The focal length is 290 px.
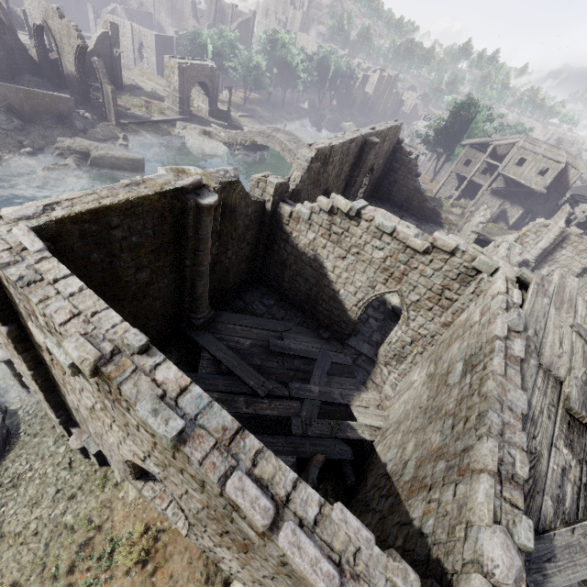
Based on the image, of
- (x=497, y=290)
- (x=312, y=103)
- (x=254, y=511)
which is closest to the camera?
(x=254, y=511)

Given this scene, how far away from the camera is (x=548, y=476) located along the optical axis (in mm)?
5652

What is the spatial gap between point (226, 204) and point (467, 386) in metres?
9.27

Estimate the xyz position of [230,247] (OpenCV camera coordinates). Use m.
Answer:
(-2.65, -1.96, 12.39)

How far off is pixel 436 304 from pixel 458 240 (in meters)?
2.52

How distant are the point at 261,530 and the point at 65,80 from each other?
47.5m

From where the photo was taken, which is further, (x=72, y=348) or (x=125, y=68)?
(x=125, y=68)

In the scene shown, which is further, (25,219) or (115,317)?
(25,219)

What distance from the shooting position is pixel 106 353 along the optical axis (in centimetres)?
435

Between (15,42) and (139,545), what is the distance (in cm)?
4813

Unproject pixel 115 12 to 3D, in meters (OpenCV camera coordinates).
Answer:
(-35.84, -56.48, 58.97)

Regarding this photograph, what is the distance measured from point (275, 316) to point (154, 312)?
19.6 ft

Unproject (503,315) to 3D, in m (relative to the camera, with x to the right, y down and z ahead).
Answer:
(5.38, 0.55, 7.50)

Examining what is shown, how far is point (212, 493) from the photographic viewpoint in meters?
3.97

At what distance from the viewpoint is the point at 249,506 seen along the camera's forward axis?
3467 mm

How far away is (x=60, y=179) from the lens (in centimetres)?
2464

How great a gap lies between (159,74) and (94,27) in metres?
20.1

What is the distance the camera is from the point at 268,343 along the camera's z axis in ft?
42.5

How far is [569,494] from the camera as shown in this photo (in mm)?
5574

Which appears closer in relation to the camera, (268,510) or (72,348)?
(268,510)

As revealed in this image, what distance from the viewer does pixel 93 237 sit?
6.89 meters

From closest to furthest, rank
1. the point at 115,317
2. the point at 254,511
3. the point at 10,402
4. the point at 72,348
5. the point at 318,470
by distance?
the point at 254,511 < the point at 72,348 < the point at 115,317 < the point at 318,470 < the point at 10,402

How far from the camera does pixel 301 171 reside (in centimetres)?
1444
